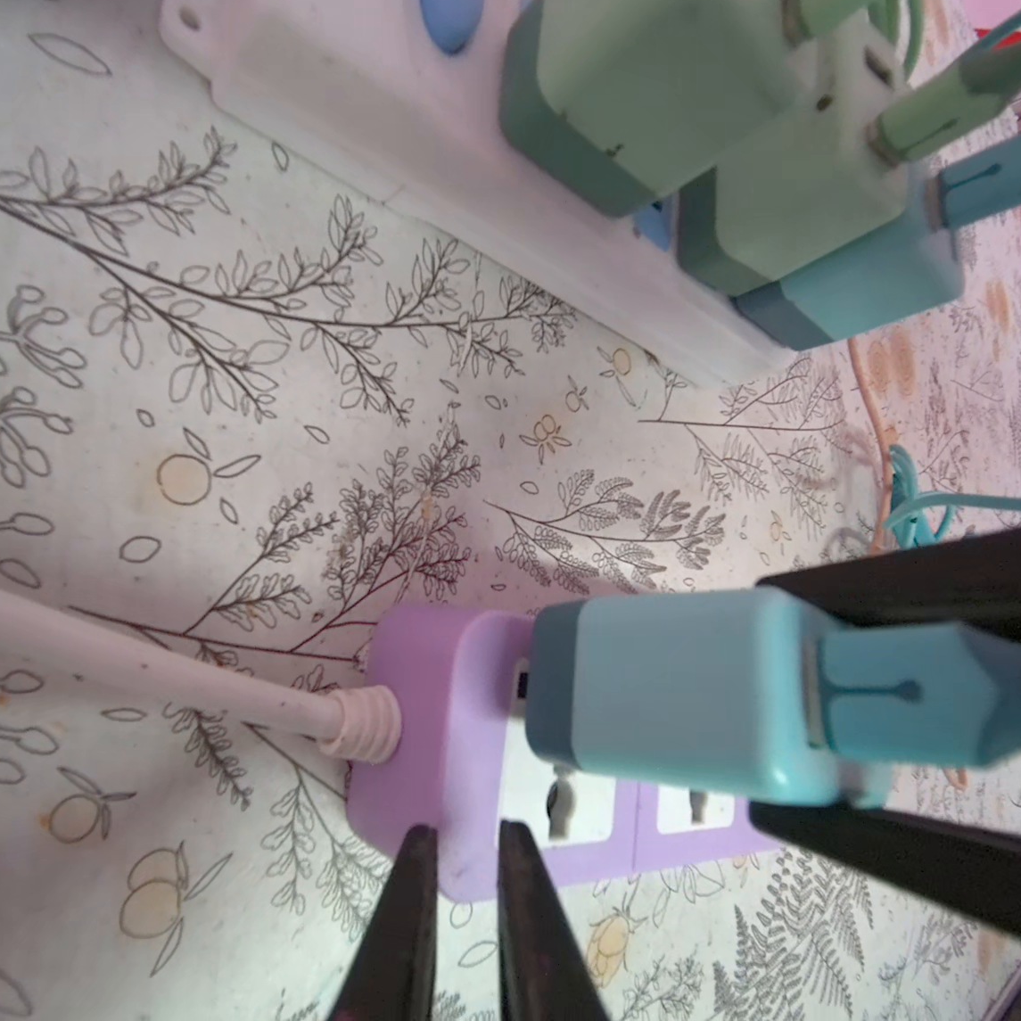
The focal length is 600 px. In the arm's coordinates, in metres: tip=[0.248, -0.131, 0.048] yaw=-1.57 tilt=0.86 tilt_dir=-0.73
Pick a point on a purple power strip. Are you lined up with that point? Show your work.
Purple power strip: at (439, 693)
Where the gripper would land if lowered vertically: (476, 844)
Error right in the picture: about -0.004 m
Error up in the picture: about 0.021 m
Picture right, in the arm's axes = (cos(yaw), sin(yaw)) = (cos(-1.57), sin(-1.57)) = (0.001, -1.000)
Picture up, in the arm's axes = (-sin(yaw), cos(yaw)) = (1.000, 0.001)
Move = error right * picture right + error up * picture up = -0.004 * (0.001, -1.000) + 0.021 * (1.000, 0.001) = (0.021, 0.004) m
Goal = tip + move = (0.248, -0.131) + (0.021, 0.004) = (0.269, -0.127) m
Distance to move = sqrt(0.021^2 + 0.004^2) = 0.021 m
Lined up (within 0.02 m)? 0.021 >= 0.02, so no
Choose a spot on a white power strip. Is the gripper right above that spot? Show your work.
White power strip: at (362, 135)
Where the gripper would land if lowered vertically: (476, 844)
Error right in the picture: about -0.015 m
Error up in the picture: about 0.119 m
Picture right, in the arm's axes = (cos(yaw), sin(yaw)) = (cos(-1.57), sin(-1.57)) = (0.001, -1.000)
Picture up, in the arm's axes = (-sin(yaw), cos(yaw)) = (1.000, 0.001)
Move = error right * picture right + error up * picture up = -0.015 * (0.001, -1.000) + 0.119 * (1.000, 0.001) = (0.119, 0.015) m
Goal = tip + move = (0.248, -0.131) + (0.119, 0.015) = (0.367, -0.116) m
Distance to move = sqrt(0.119^2 + 0.015^2) = 0.120 m
Lined up (within 0.02 m)? 0.120 >= 0.02, so no
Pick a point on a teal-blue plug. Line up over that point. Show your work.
Teal-blue plug: at (678, 693)
Where the gripper would land if lowered vertically: (476, 844)
Error right in the picture: about 0.010 m
Error up in the picture: about 0.024 m
Picture right, in the arm's axes = (cos(yaw), sin(yaw)) = (cos(-1.57), sin(-1.57)) = (0.001, -1.000)
Picture up, in the arm's axes = (-sin(yaw), cos(yaw)) = (1.000, 0.001)
Move = error right * picture right + error up * picture up = 0.010 * (0.001, -1.000) + 0.024 * (1.000, 0.001) = (0.024, -0.010) m
Goal = tip + move = (0.248, -0.131) + (0.024, -0.010) = (0.272, -0.141) m
Distance to move = sqrt(0.024^2 + (-0.010)^2) = 0.026 m
Lined up before moving (within 0.02 m)? 0.026 >= 0.02, so no
